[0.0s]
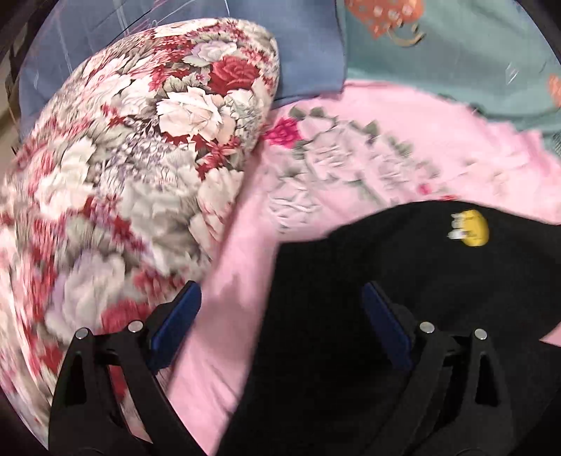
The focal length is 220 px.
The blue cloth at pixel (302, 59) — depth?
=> 28.6 cm
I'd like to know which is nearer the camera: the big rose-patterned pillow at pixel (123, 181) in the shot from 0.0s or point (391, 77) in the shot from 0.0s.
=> The big rose-patterned pillow at pixel (123, 181) in the shot from 0.0s
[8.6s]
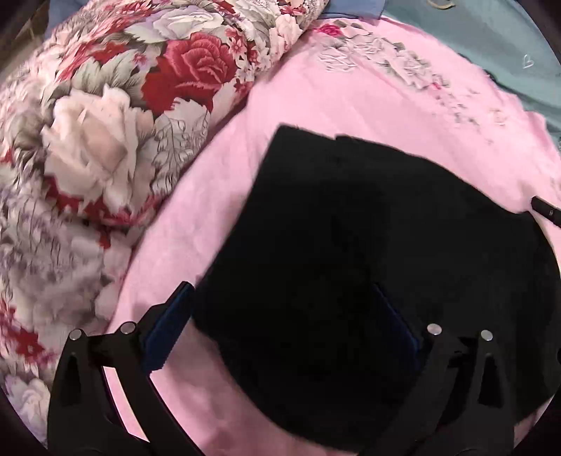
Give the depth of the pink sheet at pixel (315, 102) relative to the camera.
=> 18.3 cm
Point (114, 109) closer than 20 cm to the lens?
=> Yes
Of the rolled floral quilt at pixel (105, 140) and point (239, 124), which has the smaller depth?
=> The rolled floral quilt at pixel (105, 140)
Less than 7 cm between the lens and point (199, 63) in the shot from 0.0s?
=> No
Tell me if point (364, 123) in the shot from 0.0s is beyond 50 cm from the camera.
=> No
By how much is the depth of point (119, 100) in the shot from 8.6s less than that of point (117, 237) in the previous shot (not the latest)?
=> 3.6 cm
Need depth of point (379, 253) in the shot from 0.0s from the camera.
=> 15.6 cm
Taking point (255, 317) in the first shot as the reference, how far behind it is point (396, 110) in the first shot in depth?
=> 11.9 cm
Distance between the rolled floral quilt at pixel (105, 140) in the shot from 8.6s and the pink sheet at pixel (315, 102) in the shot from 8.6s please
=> 17.9 cm
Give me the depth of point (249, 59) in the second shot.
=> 14.7 cm
